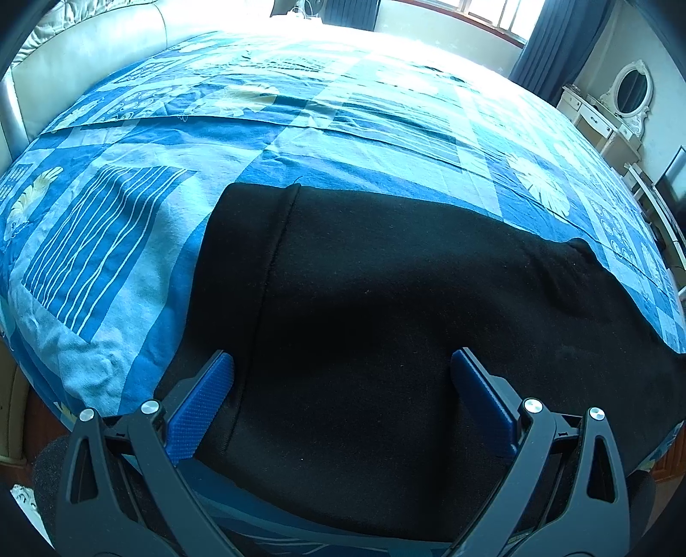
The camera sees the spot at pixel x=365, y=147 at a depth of 22.9 cm.
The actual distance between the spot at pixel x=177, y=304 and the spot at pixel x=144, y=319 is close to 2.5 cm.
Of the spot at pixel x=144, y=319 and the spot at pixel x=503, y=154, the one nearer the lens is the spot at pixel x=144, y=319.
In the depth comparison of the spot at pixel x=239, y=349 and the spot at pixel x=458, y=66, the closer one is the spot at pixel x=239, y=349.
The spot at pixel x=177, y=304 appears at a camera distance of 12.6 cm.
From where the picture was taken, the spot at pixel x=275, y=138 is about 22.3 cm away.
